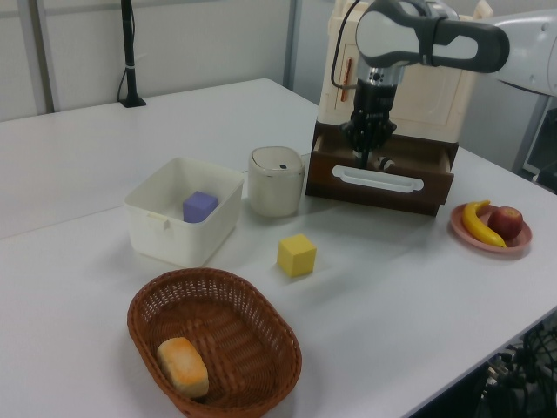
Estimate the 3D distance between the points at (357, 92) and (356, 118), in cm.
4.8
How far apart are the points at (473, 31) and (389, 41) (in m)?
0.129
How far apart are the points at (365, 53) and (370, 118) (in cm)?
20.2
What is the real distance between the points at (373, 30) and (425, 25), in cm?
8.4
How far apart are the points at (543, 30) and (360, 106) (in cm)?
37.6
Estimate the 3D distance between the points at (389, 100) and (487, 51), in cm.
30.1
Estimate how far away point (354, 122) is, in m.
1.002
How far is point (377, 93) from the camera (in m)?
0.963
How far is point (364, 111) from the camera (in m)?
0.994
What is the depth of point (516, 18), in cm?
68.3
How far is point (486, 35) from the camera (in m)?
0.681
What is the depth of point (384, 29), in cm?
78.5
